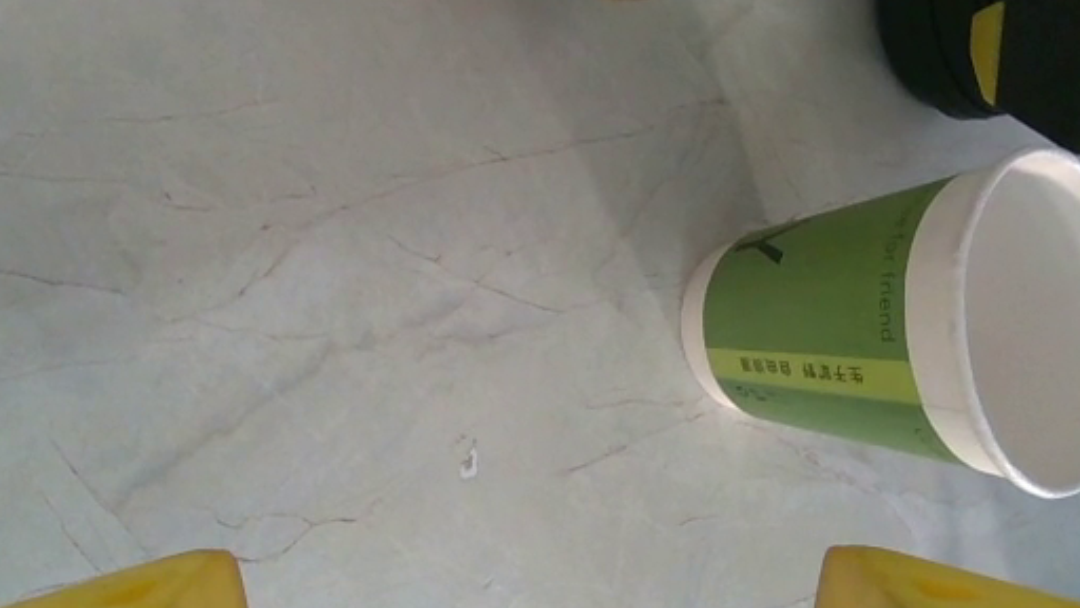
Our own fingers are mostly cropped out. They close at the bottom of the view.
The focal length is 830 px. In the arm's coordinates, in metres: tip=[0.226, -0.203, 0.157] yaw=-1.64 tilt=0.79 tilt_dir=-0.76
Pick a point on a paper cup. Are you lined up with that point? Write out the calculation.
Paper cup: at (952, 319)
Going straight down, the gripper lands at: (231, 478)
Error right in the picture: about 0.132 m
Error up in the picture: about 0.037 m
Picture right, in the arm's axes = (cos(yaw), sin(yaw)) = (cos(-1.64), sin(-1.64)) = (-0.069, -0.998)
Picture up, in the arm's axes = (-sin(yaw), cos(yaw)) = (0.998, -0.069)
Move = error right * picture right + error up * picture up = 0.132 * (-0.069, -0.998) + 0.037 * (0.998, -0.069) = (0.028, -0.134) m
New position = tip + move = (0.226, -0.203) + (0.028, -0.134) = (0.254, -0.337) m
Length of the move = sqrt(0.028^2 + (-0.134)^2) = 0.137 m
Lined up (within 0.02 m)? 0.137 >= 0.02, so no
